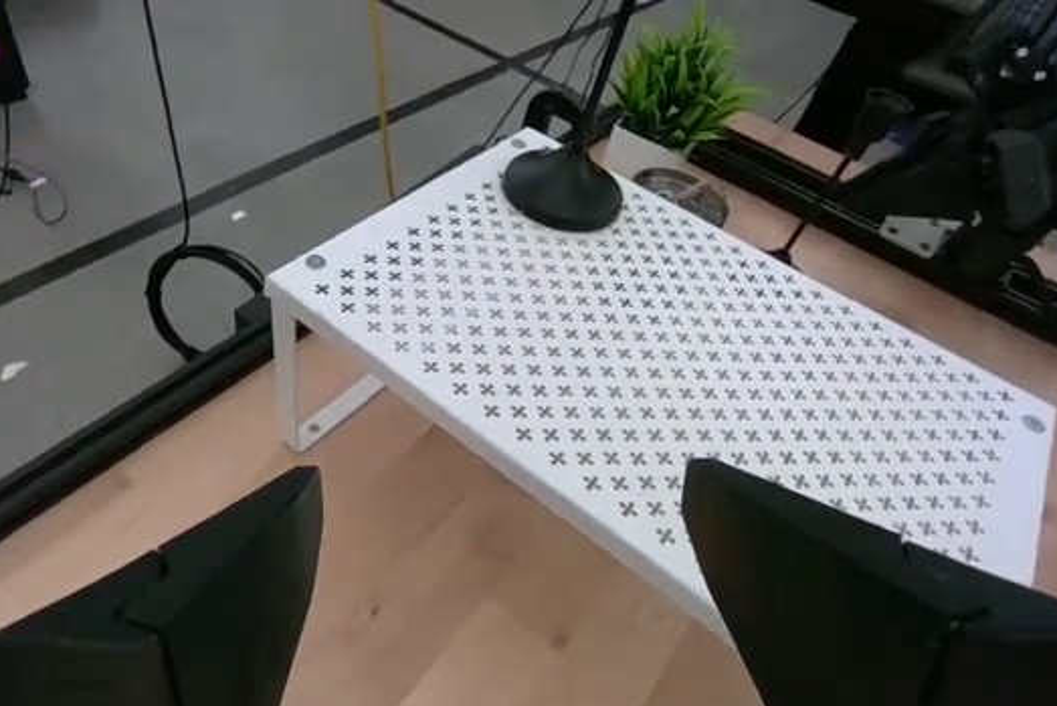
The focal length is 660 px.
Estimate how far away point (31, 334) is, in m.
1.473
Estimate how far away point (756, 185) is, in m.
0.678
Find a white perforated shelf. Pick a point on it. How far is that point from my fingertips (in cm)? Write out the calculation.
Where the fingertips would meet: at (498, 486), depth ≈ 11.0 cm
White perforated shelf: at (736, 385), depth ≈ 29.5 cm
Ahead = object depth - fingertip depth = 29.5 - 11.0 = 18.5 cm
Right of the fingertips ≈ 12.5 cm
Down from the fingertips ≈ -1.3 cm
Total distance = √(ahead² + right² + down²) = √(18.5² + 12.5² + (-1.3)²) = 22.4 cm
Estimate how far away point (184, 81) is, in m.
2.294
